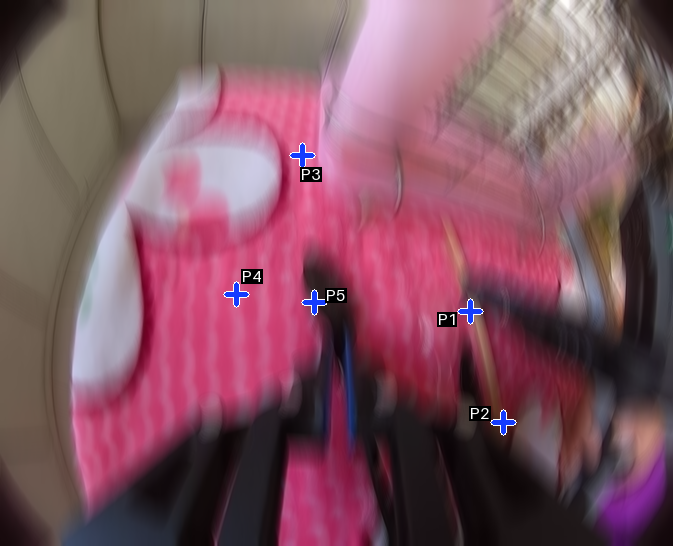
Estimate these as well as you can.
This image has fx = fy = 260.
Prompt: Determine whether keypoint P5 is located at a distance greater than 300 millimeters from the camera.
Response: nope

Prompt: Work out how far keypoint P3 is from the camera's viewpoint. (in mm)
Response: 185

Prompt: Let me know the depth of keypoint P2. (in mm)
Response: 146

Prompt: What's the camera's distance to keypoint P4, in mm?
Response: 134

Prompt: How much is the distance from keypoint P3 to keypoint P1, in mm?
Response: 173

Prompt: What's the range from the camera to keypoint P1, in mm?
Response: 170

